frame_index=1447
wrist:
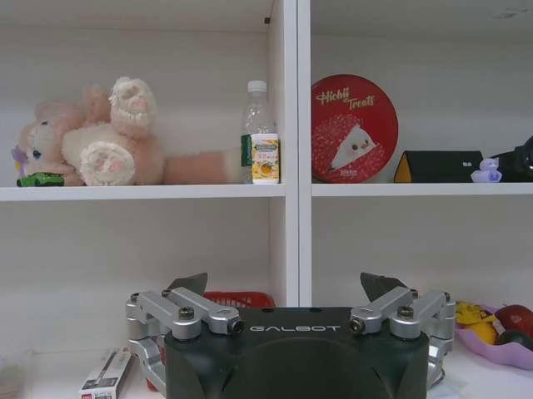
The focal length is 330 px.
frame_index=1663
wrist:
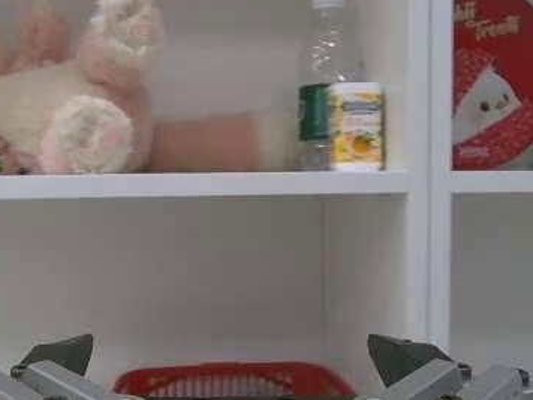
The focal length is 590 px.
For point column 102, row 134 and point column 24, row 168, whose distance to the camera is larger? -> Of the pair point column 102, row 134 and point column 24, row 168, the one farther out is point column 24, row 168.
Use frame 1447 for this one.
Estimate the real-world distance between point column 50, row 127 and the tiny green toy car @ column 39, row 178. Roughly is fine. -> From point column 50, row 127 to the tiny green toy car @ column 39, row 178 it is 0.13 meters.
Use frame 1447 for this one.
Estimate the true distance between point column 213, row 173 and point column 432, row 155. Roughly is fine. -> Between point column 213, row 173 and point column 432, row 155, the distance is 0.44 meters.
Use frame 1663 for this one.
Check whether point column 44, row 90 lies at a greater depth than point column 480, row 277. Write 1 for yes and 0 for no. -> 0
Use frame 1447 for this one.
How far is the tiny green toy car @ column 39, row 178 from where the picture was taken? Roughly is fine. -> Measured from the camera, the tiny green toy car @ column 39, row 178 is 0.50 meters away.
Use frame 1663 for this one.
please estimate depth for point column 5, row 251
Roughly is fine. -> The depth at point column 5, row 251 is 0.66 meters.
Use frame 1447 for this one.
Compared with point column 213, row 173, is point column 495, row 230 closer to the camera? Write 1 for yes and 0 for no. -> 0
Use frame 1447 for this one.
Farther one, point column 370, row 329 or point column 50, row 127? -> Comparing point column 50, row 127 and point column 370, row 329, the more distant object is point column 50, row 127.
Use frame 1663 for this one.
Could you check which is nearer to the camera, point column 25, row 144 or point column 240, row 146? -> Of point column 25, row 144 and point column 240, row 146, the lower depth value goes to point column 25, row 144.
